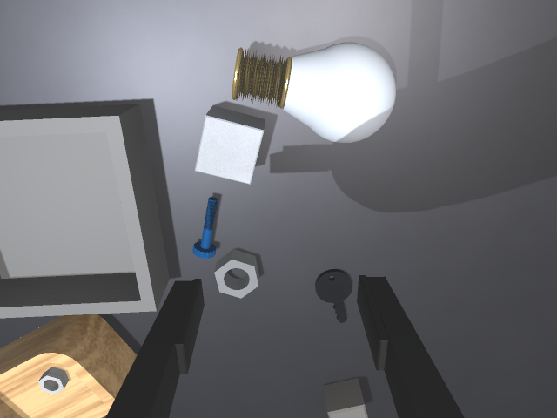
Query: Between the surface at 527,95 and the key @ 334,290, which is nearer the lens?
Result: The surface at 527,95
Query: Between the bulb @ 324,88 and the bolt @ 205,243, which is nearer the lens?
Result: The bulb
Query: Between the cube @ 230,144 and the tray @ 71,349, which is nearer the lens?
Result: The cube
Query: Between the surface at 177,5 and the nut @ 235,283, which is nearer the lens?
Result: The surface at 177,5
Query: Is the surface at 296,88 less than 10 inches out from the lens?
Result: Yes
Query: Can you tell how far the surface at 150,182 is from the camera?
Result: 24.5 centimetres
